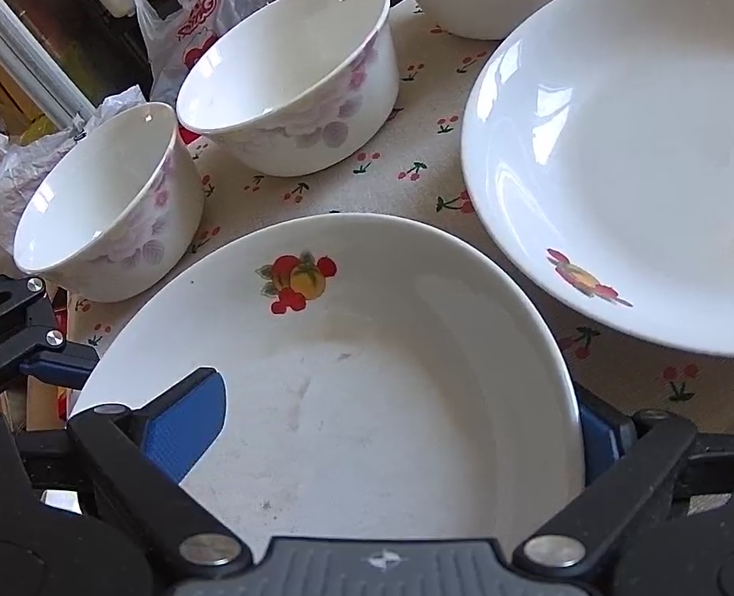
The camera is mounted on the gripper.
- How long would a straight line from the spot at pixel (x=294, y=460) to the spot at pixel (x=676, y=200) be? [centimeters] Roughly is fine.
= 15
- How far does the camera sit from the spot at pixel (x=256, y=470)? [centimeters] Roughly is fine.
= 17
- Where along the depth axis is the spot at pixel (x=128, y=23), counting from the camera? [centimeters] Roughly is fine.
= 118
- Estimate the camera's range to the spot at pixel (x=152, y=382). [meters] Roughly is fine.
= 0.19
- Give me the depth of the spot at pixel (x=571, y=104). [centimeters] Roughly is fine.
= 21
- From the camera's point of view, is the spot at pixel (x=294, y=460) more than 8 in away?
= no
